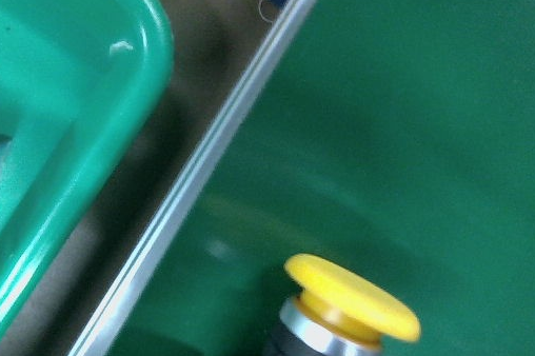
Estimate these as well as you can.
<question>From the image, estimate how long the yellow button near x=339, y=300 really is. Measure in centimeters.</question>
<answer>Roughly 3.7 centimeters at its longest.</answer>
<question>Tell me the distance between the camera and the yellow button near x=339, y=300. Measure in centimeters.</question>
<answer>The depth is 12.6 centimeters.</answer>
